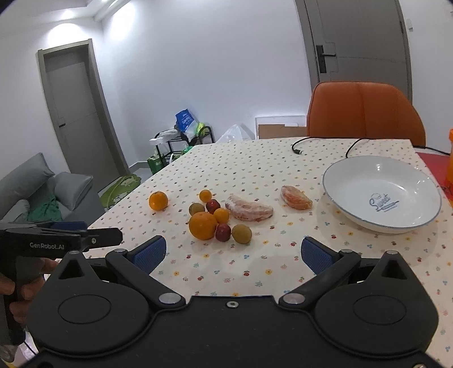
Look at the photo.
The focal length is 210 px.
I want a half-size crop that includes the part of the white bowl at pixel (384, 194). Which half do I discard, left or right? Left.
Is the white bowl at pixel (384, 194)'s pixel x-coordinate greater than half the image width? Yes.
